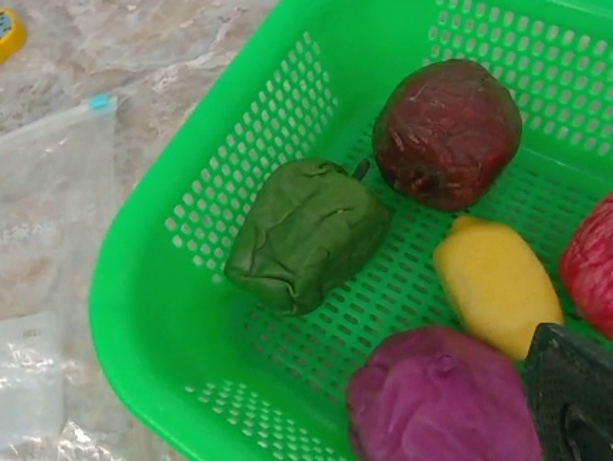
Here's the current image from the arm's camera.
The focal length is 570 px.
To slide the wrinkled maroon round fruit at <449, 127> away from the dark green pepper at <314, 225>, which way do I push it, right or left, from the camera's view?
Right.
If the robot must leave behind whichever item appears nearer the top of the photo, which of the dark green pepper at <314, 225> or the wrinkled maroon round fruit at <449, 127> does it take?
The dark green pepper.
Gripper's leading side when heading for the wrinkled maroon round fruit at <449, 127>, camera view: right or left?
Right.
